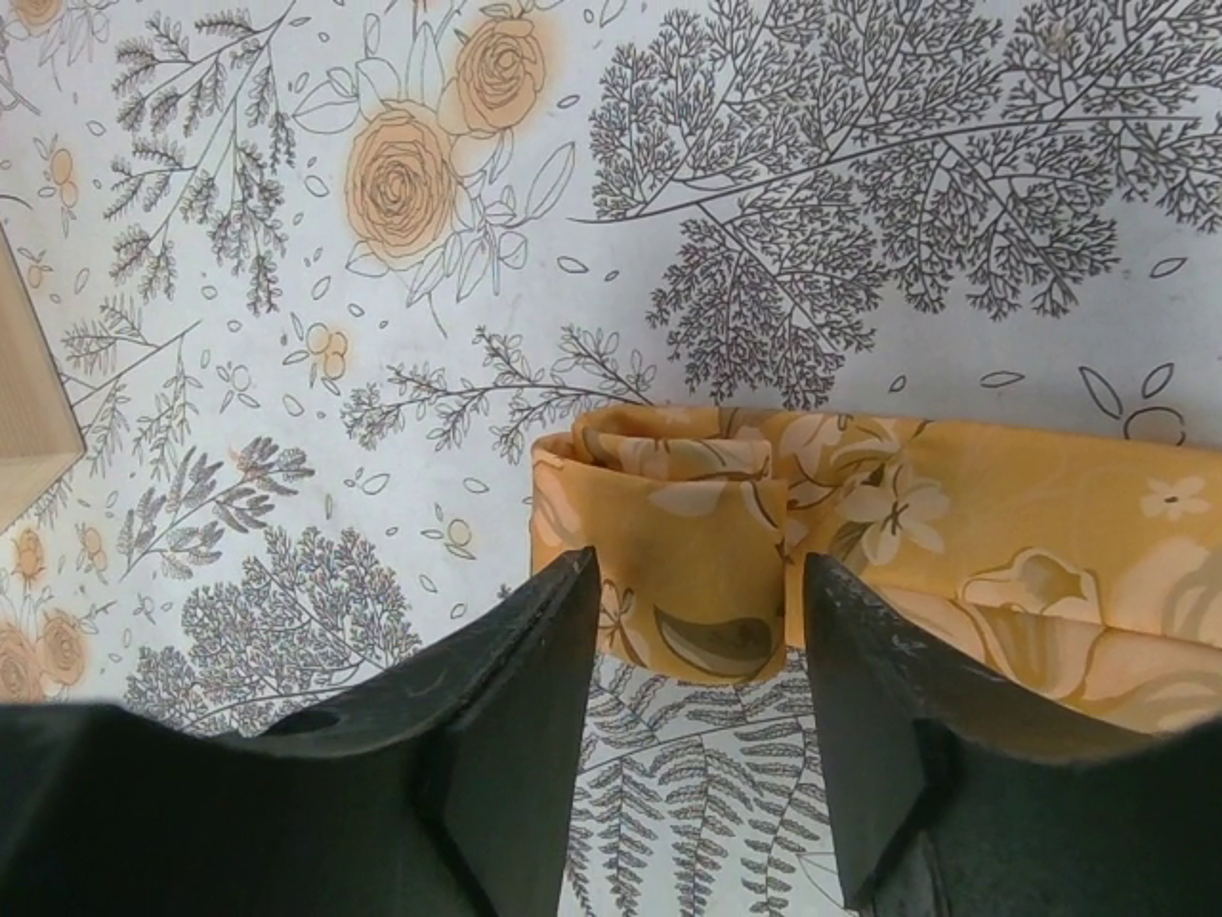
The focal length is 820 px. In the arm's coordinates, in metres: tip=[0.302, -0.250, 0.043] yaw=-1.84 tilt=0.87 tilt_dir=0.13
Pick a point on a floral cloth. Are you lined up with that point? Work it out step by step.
Floral cloth: at (1180, 583)
Where the gripper would land if lowered straight down: (692, 570)
Offset right in the image ≈ 0.080 m
Offset up in the image ≈ -0.001 m
Image right, in the arm's axes = (cos(yaw), sin(yaw)) = (cos(-1.84), sin(-1.84)) = (-0.266, -0.964)
Image up, in the arm's axes = (-sin(yaw), cos(yaw)) = (0.964, -0.266)
Move = offset right · image right + offset up · image up = 0.080 · (-0.266, -0.964) + (-0.001) · (0.964, -0.266) = (-0.022, -0.077) m
Goal = tip + move = (0.302, -0.250) + (-0.022, -0.077) = (0.280, -0.327) m
Distance to move = √((-0.022)² + (-0.077)²) = 0.080 m
Lined up (within 0.02 m)? 0.080 ≥ 0.02, so no
